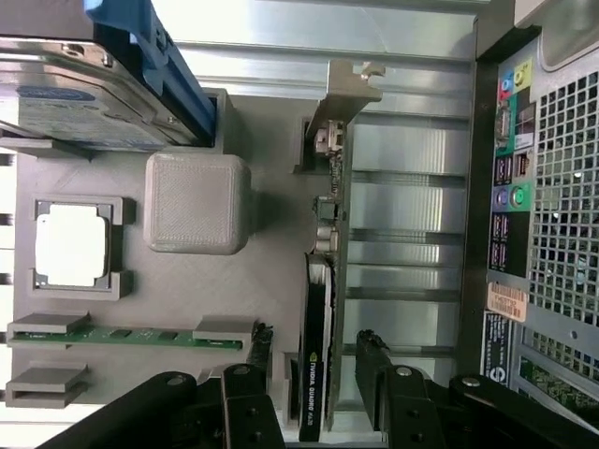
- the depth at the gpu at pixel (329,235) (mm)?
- The depth is 176 mm.
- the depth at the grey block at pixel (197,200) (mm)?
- The depth is 102 mm.
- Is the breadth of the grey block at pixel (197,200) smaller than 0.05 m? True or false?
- true
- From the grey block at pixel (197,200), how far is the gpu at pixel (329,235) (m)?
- ~0.09 m
